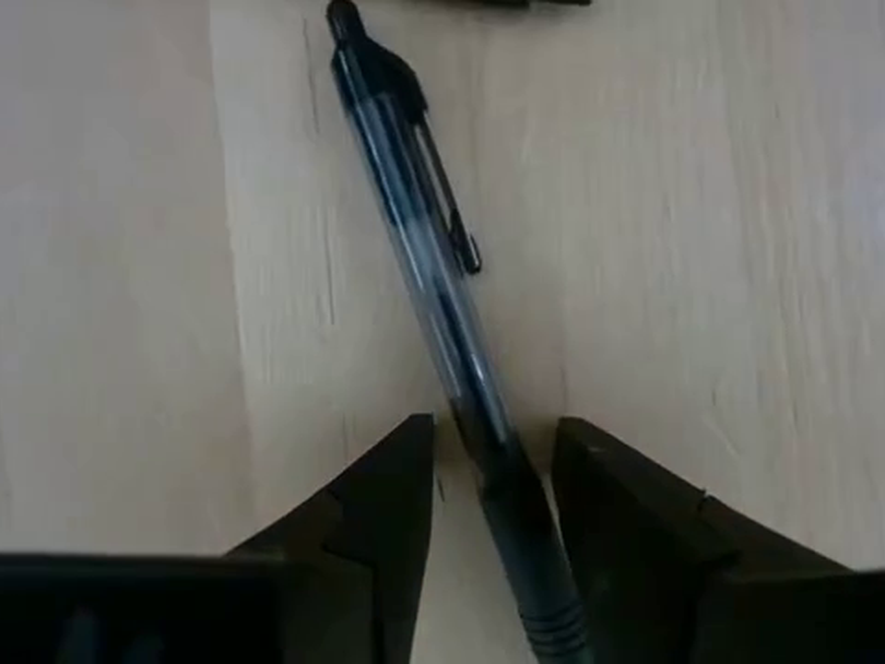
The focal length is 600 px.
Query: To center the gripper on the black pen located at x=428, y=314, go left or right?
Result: left
